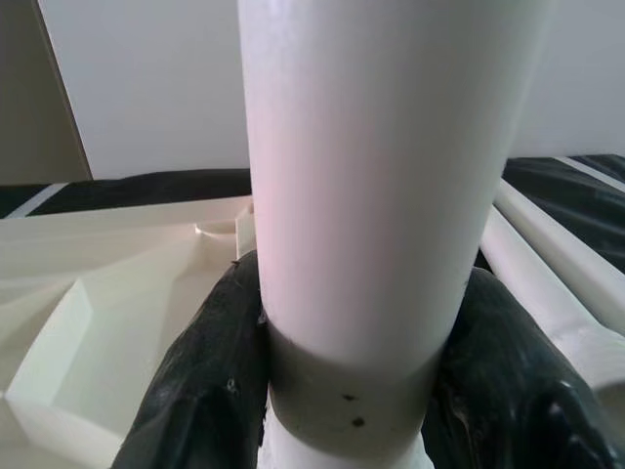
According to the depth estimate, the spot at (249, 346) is 6.3cm from the camera.
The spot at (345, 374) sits 6.2cm from the camera.
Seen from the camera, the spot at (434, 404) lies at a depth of 7.1cm.
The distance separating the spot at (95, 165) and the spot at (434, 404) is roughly 72.5cm.
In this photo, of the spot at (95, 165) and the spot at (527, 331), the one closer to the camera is the spot at (527, 331).
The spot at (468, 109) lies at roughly 5.2cm from the camera.
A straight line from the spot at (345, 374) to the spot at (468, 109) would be 4.3cm long.
